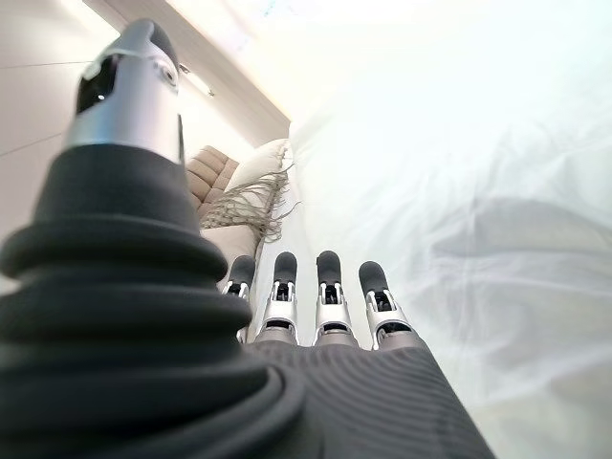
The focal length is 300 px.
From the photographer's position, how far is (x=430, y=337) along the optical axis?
10.72 inches

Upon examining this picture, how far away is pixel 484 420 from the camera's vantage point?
0.227 meters

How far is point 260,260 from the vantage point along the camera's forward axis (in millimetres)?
900

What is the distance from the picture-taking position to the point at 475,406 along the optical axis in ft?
0.770

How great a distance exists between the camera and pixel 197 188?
62.46 inches

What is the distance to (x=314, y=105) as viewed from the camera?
109.3 centimetres
